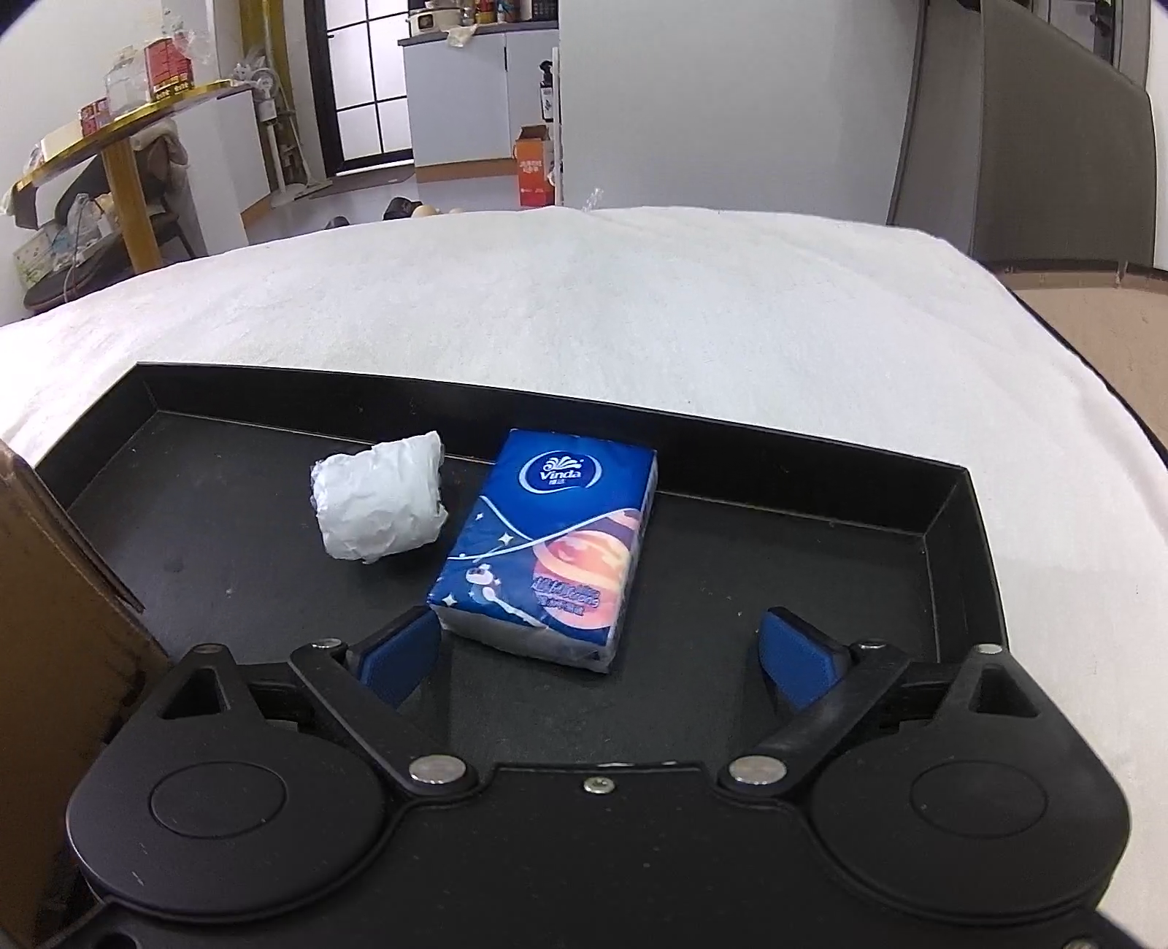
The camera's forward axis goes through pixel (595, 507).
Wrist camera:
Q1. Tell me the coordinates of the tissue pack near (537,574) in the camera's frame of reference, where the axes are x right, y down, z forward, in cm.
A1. (-1.7, 2.5, 14.4)

